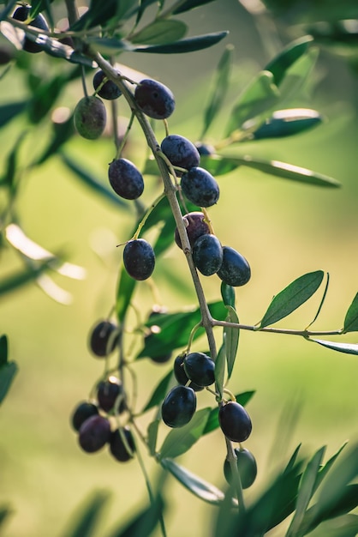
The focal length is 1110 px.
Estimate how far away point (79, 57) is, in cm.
43.1
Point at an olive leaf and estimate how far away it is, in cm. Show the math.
Location: (193, 482)
Edges: (161, 460), (222, 501)
Size in the image = sqrt((222 - 161)^2 + (501 - 460)^2) = 73 px
Physical size: about 3.2 cm
Depth = focal length * physical size / size in the image = 1110 * 3.2 / 73 = 48.7 cm
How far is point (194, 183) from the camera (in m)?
0.425
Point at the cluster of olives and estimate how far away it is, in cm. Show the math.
Location: (104, 405)
Edges: (102, 321), (117, 460)
Size in the image = sqrt((117 - 102)^2 + (460 - 321)^2) = 140 px
Physical size: about 6.8 cm
Depth = focal length * physical size / size in the image = 1110 * 6.8 / 140 = 53.9 cm
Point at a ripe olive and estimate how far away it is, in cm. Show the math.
Location: (90, 117)
Edges: (90, 95), (90, 139)
Size in the image = 139 - 95 = 44 px
Physical size: about 1.8 cm
Depth = focal length * physical size / size in the image = 1110 * 1.8 / 44 = 45.4 cm
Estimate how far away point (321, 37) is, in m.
0.668
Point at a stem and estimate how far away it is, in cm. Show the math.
Location: (276, 331)
Edges: (212, 324), (341, 334)
Size in the image = sqrt((341 - 212)^2 + (334 - 324)^2) = 129 px
Physical size: about 5.0 cm
Depth = focal length * physical size / size in the image = 1110 * 5.0 / 129 = 43.0 cm
